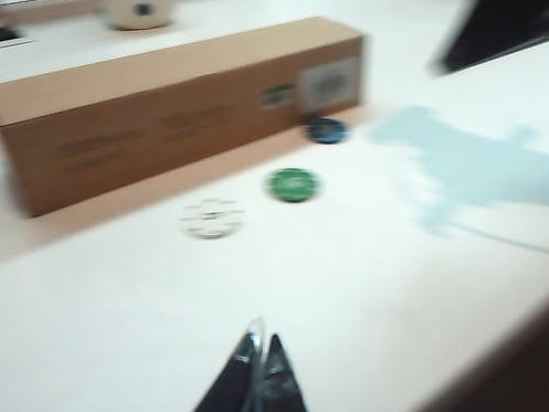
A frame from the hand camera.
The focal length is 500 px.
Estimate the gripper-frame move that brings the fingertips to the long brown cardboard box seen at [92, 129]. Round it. You'd move 0.13 m left, 0.06 m down and 0.22 m forward.
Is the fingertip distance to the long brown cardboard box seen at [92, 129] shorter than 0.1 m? no
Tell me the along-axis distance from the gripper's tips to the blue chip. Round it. I'd say 0.31 m.
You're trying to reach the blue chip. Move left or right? My answer: right.
